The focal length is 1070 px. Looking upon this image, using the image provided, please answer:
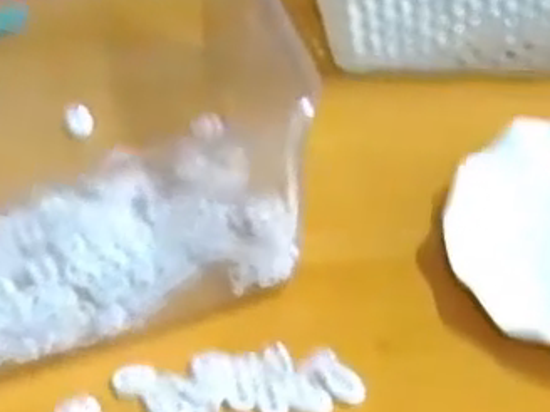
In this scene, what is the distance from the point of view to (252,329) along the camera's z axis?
1.916 ft

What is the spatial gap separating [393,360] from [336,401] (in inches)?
1.42

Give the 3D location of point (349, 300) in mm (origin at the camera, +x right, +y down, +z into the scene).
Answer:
(42, 52, 589)

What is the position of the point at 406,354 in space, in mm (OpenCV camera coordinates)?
(69, 77, 556)

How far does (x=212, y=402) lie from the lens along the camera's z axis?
1.819ft

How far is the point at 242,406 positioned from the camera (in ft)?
1.82

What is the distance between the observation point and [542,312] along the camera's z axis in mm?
546

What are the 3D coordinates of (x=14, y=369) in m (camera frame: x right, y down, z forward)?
(-0.133, 0.084, 0.580)

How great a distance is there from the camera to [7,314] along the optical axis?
60.8 centimetres

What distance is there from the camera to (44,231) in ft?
2.14

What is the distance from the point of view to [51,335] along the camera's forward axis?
584 mm

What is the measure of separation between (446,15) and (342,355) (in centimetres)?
24.5

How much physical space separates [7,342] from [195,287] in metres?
0.10

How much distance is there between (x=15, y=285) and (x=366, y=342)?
0.21 meters

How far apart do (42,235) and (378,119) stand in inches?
12.14

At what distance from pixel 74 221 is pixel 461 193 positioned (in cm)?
23.0

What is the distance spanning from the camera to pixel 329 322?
58.1 centimetres

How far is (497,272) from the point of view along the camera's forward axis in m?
0.57
